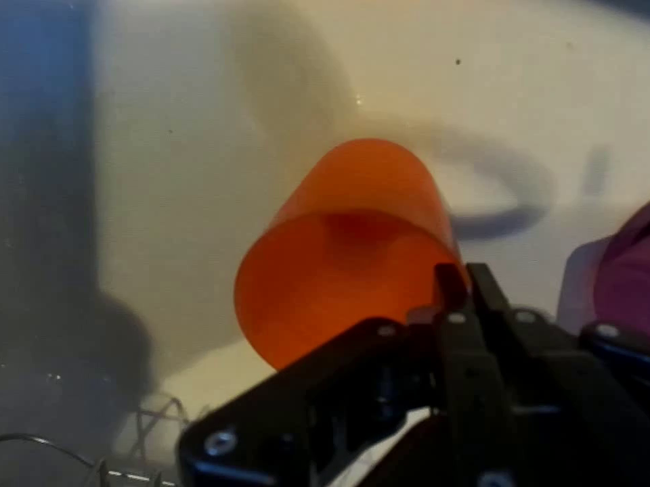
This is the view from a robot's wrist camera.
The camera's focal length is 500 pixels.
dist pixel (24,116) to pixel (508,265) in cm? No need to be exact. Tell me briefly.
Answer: 24 centimetres or so.
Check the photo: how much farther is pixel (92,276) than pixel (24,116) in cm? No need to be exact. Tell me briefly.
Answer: Pixel (92,276) is 5 centimetres farther back.
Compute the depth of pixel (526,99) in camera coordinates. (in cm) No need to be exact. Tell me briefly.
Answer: I'd say 20 centimetres.
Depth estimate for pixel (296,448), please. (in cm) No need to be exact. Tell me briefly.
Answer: 9 centimetres or so.
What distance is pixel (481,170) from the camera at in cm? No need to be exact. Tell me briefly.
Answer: That's 22 centimetres.
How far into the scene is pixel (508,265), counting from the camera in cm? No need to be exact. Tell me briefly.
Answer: The camera is 24 centimetres from pixel (508,265).
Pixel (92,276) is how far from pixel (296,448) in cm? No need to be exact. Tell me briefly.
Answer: Looks like 23 centimetres.
